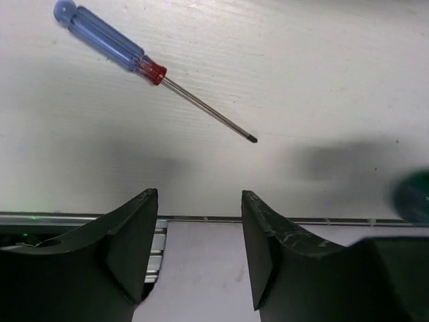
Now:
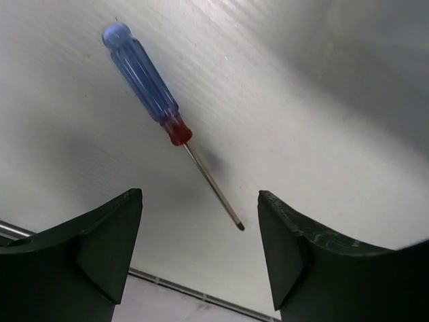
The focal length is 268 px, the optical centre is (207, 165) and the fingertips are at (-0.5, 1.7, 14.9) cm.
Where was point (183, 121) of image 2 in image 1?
[153, 61]
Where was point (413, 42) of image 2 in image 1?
out of view
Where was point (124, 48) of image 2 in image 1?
[75, 17]
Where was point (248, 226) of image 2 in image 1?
[260, 137]
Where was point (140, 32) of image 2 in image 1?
out of view
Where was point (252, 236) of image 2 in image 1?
[267, 144]
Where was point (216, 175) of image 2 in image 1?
[207, 99]
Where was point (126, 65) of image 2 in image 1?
[84, 32]
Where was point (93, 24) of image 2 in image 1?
[46, 9]
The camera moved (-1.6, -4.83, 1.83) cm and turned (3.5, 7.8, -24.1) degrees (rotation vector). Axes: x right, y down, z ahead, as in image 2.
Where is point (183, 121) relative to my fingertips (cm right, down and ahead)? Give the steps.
In image 1: (153, 61)
Lens distortion: small
Without the rotation = (153, 61) rotated by (-3.5, -7.8, 24.1) degrees = (161, 56)
Parallax in y = 56 − 121 = -65 px
Pixels from centre = 56 − 165 = -109 px
Depth = (focal length × move down − pixels from centre × move ahead) / parallax = (268 × (-4.83) − (-109) × 1.83) / (-65) = (-1294.44 − (-199.47)) / (-65) = -1094.97 / (-65) = 16.8 cm
Right of the camera = (x − centre x) × depth / focal length = (183 − 207) × 16.8 / 268 = -1.5 cm
Down from the camera = (y − centre y) × depth / focal length = (121 − 165) × 16.8 / 268 = -2.8 cm
Offset = (right, down, depth) − fingertips = (-1.5, -2.8, 16.8) − (-0.5, 1.7, 14.9) = (-1.0, -4.5, 1.9) cm
Is that point where the fingertips would close? no
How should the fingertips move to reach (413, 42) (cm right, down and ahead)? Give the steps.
In image 1: out of view, so can't triangulate
Estimated depth ≈ 16.7 cm
Right of the camera ≈ 13.0 cm
Down from the camera ≈ -7.8 cm
Offset = (right, down, depth) − fingertips = (13.0, -7.8, 16.7) − (-0.5, 1.7, 14.9) = (13.5, -9.5, 1.8) cm
Is that point where the fingertips would close? no
